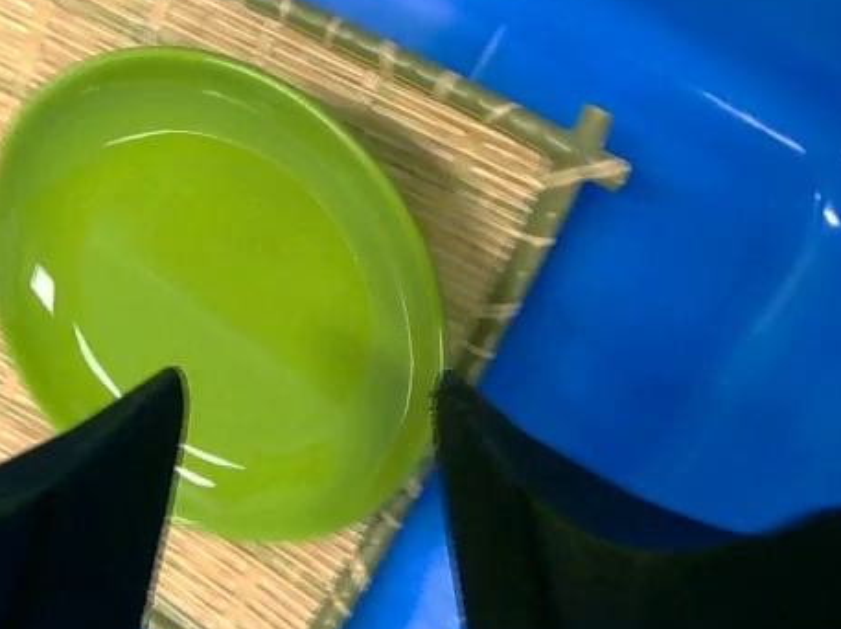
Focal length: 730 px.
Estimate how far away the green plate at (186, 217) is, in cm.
21.8
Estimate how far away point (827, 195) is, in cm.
19.9
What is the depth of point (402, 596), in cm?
24.0
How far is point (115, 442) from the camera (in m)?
0.109
